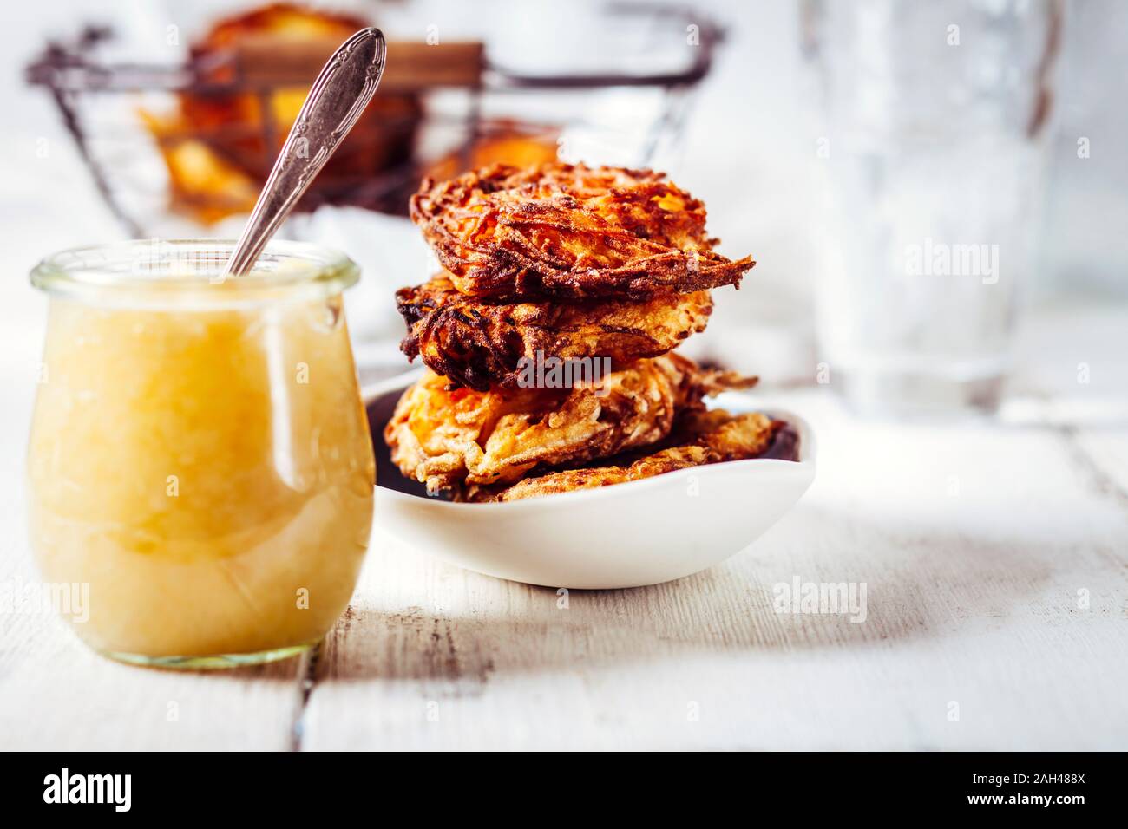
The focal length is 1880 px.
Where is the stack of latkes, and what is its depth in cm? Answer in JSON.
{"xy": [560, 329], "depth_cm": 43.3}
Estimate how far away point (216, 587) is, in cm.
39.3
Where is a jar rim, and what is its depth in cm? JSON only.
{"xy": [193, 270], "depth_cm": 42.8}
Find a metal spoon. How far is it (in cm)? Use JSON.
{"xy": [312, 139], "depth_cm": 41.9}
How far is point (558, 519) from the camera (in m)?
0.421
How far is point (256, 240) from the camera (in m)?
0.414
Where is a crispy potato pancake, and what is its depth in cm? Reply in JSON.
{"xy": [540, 422], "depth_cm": 44.0}
